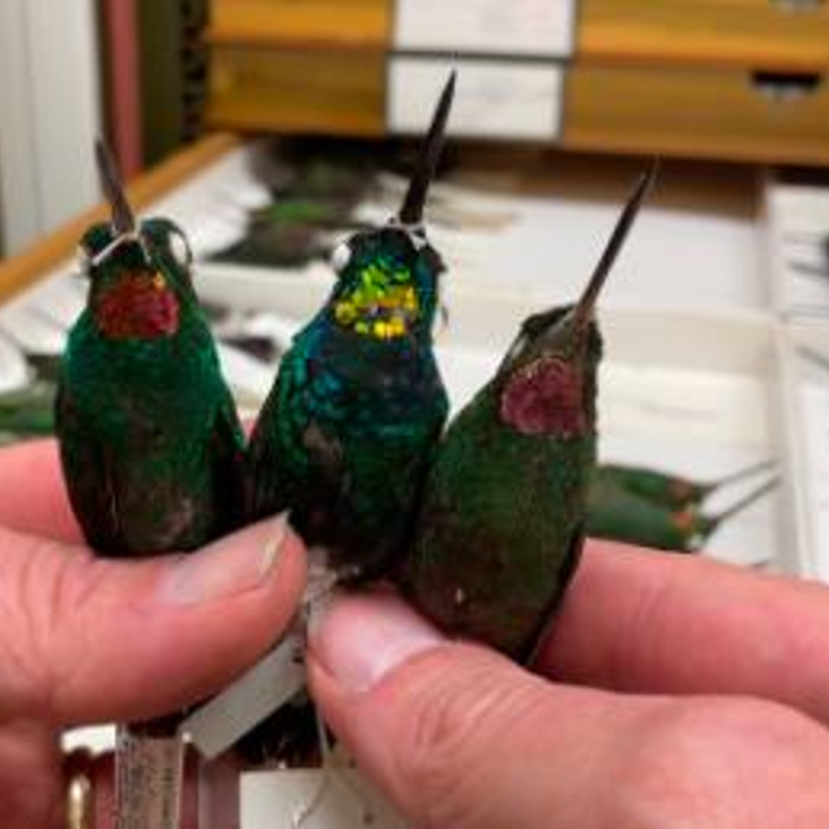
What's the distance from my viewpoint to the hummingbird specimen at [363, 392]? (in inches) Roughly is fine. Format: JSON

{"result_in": 8}

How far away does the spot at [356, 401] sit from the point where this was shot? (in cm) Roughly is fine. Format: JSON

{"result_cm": 21}

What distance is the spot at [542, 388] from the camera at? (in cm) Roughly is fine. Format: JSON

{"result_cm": 21}

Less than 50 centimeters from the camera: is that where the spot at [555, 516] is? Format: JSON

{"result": true}

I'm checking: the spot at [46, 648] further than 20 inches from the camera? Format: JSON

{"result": false}

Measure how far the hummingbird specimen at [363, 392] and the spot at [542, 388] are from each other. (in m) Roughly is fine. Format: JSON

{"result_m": 0.02}

